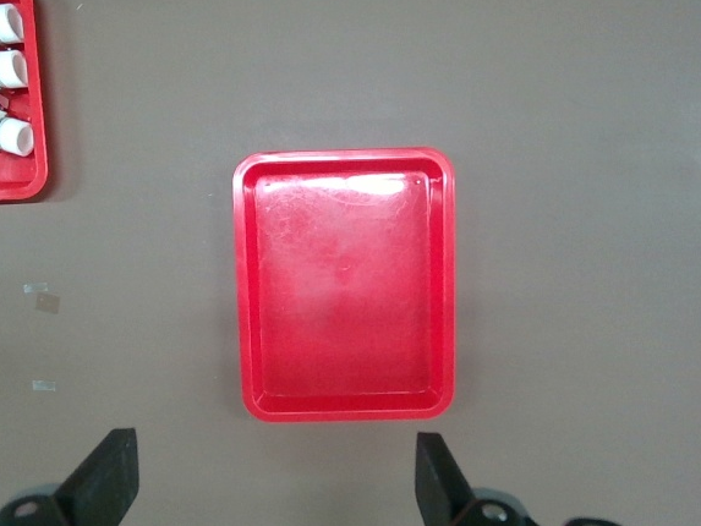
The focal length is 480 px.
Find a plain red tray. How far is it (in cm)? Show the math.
Position in the image: (346, 231)
Opposite edges: (342, 151), (348, 420)
Apparent size = sqrt((348 - 342)^2 + (420 - 151)^2) = 269 px
Real size ≈ 32.9 cm
Depth = focal length * real size / apparent size = 480 * 32.9 / 269 = 58.7 cm
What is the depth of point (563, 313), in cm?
60.1
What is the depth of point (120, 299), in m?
0.61
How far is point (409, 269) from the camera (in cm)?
59.8
